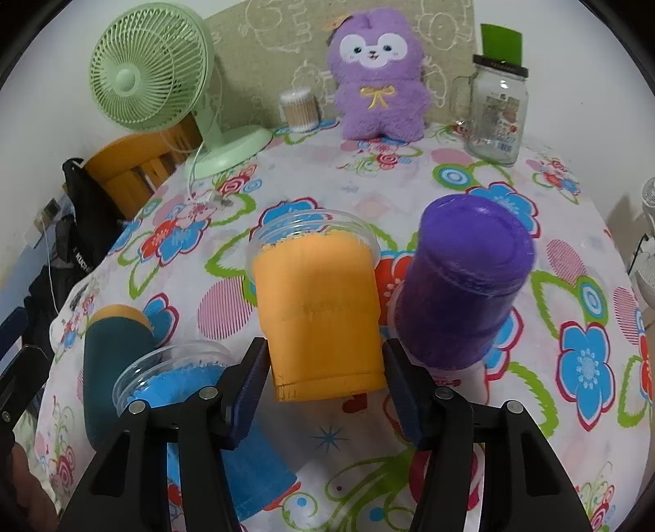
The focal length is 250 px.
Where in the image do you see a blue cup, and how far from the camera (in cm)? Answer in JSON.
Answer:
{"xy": [254, 470], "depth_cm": 8.0}

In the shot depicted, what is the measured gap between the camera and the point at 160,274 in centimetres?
22.9

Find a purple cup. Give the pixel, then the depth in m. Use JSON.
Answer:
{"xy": [467, 282], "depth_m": 0.080}

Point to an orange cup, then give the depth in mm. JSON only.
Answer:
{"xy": [317, 311], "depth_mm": 102}

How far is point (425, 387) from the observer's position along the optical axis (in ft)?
0.26

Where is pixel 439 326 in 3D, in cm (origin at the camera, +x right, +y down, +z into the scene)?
(5.1, 2.1, 10.3)

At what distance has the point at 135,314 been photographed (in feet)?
0.50

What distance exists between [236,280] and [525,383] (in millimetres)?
227

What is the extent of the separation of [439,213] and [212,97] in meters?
0.41

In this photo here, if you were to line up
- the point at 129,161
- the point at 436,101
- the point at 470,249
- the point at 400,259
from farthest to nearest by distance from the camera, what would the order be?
1. the point at 129,161
2. the point at 436,101
3. the point at 400,259
4. the point at 470,249

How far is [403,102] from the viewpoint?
0.835 ft

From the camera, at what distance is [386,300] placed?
0.543 feet

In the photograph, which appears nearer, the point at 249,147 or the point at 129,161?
the point at 249,147

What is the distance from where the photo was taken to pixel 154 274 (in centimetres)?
23.2

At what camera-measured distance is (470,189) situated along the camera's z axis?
0.722ft

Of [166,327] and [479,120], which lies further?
[479,120]

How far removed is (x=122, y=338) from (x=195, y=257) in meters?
0.12

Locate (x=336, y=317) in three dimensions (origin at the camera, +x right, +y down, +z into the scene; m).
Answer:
(0.005, 0.015, 0.102)

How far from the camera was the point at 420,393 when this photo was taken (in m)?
0.07

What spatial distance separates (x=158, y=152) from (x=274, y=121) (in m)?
0.32
